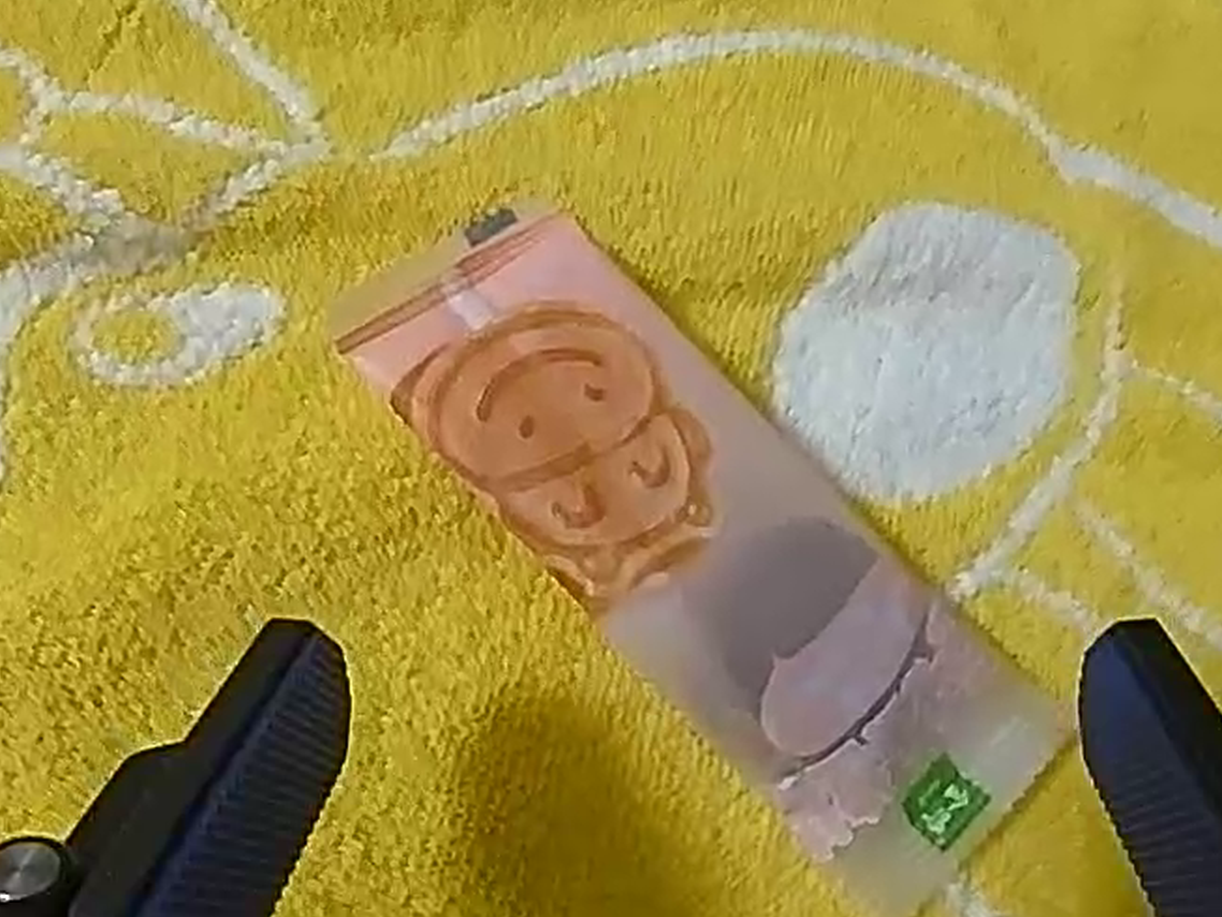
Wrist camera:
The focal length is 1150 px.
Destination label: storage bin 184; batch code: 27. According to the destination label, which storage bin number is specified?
Storage bin 184
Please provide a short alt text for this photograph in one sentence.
A pink packet with a smiling cartoon figure lies on a yellow cloth between two dark gripper fingers.
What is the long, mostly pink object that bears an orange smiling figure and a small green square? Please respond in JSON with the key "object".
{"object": "packet"}
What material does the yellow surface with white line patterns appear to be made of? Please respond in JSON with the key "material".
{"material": "fabric"}
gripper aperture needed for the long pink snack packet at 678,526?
Maybe 1.6 inches.
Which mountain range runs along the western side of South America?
The Andes run along the western side of South America.
